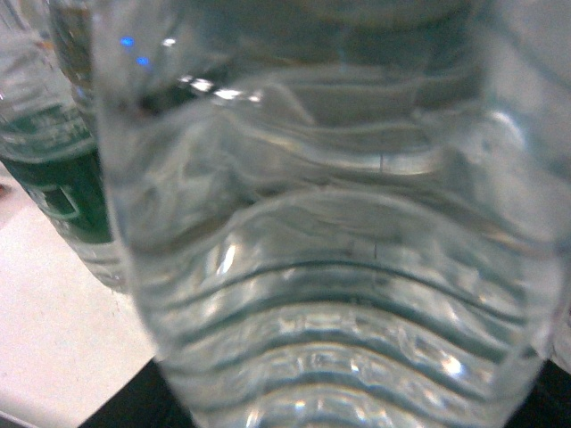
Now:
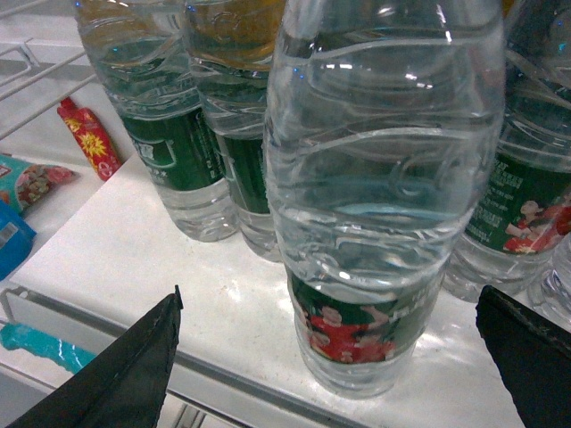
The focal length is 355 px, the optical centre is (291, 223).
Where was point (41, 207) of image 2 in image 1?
out of view
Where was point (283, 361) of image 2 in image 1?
out of view
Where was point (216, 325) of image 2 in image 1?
hidden
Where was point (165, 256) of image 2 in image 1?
[83, 315]
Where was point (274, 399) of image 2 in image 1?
out of view
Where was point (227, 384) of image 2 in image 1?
out of view
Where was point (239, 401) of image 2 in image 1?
out of view
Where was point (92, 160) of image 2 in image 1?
hidden
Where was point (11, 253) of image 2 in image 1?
out of view
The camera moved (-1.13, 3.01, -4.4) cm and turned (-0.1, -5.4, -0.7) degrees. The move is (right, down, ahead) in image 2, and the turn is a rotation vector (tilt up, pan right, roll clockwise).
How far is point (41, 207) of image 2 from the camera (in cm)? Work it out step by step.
Same point in image 1: out of view, so can't triangulate
Depth by eye ≈ 68.0 cm
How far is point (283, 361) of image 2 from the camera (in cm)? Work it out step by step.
Same point in image 1: out of view, so can't triangulate
Depth by eye ≈ 21.4 cm
